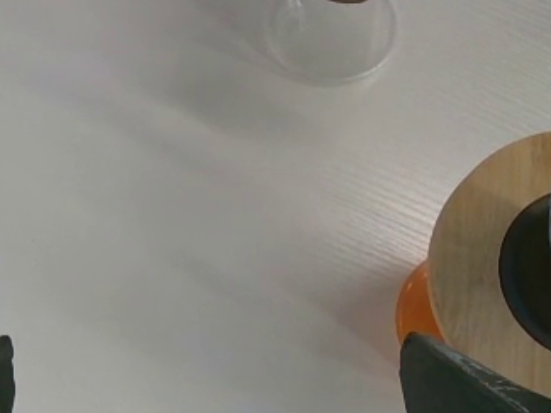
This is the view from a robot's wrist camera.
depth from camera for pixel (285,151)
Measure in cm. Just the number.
42.7
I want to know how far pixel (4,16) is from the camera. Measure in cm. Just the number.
44.6
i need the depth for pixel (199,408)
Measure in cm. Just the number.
37.8
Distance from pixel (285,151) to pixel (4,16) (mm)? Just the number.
213
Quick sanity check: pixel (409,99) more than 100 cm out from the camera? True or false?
False
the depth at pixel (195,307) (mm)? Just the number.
395
